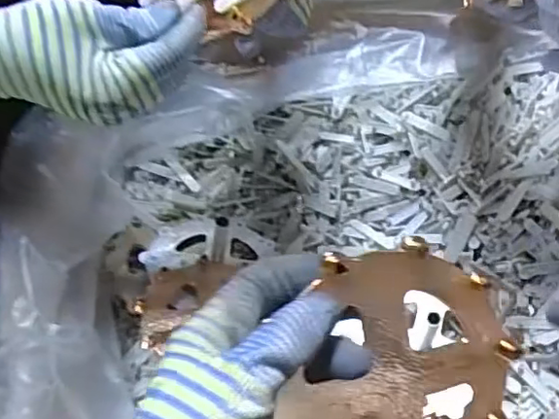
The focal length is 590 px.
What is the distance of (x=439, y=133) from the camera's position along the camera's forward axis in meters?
0.636

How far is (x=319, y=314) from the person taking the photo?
244 millimetres

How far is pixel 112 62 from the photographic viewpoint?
44.1 cm

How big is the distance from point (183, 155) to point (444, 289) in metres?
0.504

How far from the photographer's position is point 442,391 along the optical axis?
28.0 centimetres

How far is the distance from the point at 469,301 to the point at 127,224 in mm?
458

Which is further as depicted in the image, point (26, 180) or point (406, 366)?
point (26, 180)

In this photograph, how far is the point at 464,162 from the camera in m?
0.606

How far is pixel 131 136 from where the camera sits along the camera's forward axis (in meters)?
0.696

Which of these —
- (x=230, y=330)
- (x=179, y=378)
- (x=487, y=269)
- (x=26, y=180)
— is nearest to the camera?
(x=179, y=378)

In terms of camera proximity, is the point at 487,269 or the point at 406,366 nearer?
the point at 406,366

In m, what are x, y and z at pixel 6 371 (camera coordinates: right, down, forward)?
(-0.187, 0.118, 0.469)

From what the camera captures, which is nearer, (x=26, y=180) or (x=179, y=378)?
(x=179, y=378)

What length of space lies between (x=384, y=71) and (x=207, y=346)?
1.592 feet

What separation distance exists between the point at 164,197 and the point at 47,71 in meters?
0.288

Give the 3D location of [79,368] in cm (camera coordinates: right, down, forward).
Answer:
(-14.8, 12.5, 49.5)

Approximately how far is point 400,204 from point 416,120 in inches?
3.67

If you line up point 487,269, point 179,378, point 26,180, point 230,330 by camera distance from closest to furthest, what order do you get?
point 179,378 → point 230,330 → point 487,269 → point 26,180

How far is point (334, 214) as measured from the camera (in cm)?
67.0

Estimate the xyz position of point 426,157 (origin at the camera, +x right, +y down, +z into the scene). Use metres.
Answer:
(0.158, -0.055, 0.629)

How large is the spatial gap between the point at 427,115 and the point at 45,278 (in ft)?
1.302

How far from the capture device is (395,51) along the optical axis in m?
0.671

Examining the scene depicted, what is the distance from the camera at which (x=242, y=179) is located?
28.70 inches
